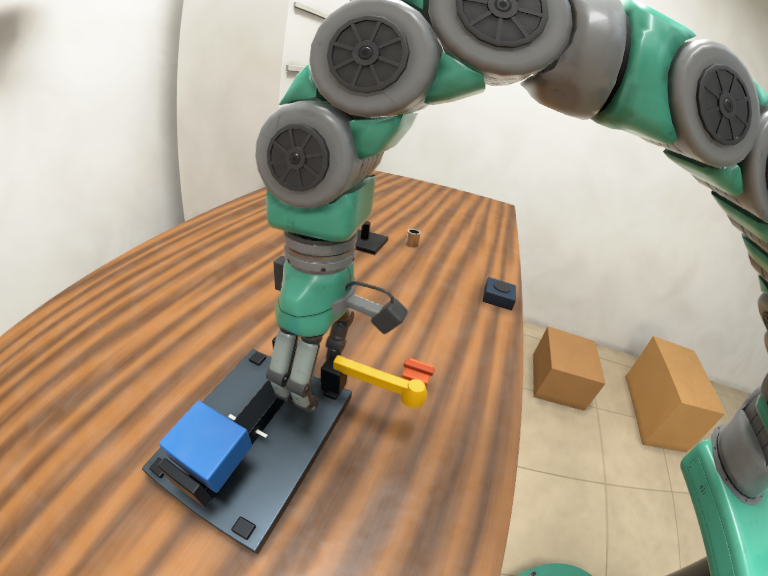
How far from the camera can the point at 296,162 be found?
0.18m

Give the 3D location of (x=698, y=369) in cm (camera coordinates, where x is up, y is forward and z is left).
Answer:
(-47.7, 123.8, -184.2)

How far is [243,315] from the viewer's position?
1.597 feet

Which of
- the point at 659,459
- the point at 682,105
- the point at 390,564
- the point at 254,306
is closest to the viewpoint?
the point at 682,105

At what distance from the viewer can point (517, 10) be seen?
0.11 meters

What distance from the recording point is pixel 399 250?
747 mm

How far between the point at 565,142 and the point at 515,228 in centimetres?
90.7

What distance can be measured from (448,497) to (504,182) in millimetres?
1725

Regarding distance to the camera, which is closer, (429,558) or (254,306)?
(429,558)

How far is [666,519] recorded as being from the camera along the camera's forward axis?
32.79 inches

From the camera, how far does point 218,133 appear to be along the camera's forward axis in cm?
99.8

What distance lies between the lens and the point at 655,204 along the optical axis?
138.2cm

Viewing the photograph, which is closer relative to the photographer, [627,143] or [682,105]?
[682,105]

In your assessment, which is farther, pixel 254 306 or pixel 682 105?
pixel 254 306

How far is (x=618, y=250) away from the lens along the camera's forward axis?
1.60 m

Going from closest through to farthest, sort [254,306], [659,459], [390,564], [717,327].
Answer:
1. [390,564]
2. [254,306]
3. [659,459]
4. [717,327]

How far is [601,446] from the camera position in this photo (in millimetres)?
1232

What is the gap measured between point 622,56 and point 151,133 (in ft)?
5.27

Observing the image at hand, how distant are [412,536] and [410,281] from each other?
1.521 ft

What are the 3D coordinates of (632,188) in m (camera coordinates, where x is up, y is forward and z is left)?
(0.559, 1.405, -1.396)

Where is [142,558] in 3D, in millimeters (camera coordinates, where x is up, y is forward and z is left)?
(-253, 168, 225)

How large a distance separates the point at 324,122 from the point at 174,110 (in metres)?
1.53

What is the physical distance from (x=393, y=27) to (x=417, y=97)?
41mm
